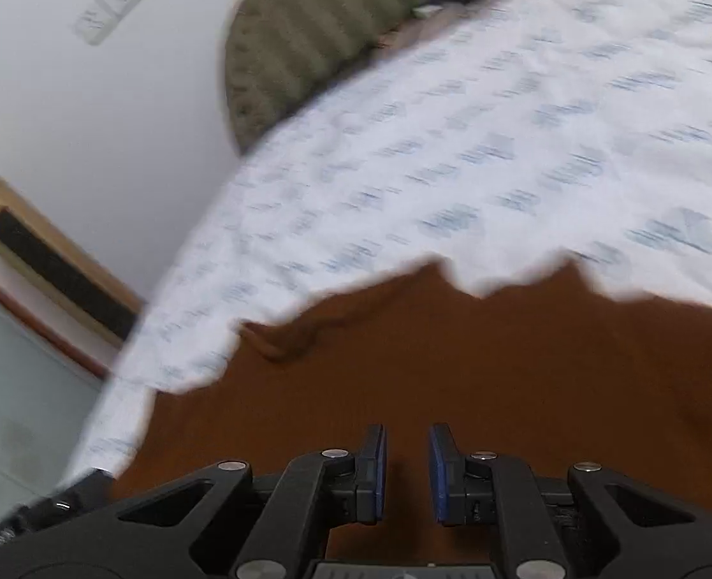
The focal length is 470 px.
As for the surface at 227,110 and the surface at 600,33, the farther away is the surface at 227,110.
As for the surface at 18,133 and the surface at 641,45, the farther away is the surface at 18,133.
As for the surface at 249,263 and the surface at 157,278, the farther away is the surface at 157,278.
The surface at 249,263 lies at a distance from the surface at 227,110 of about 0.783 m.
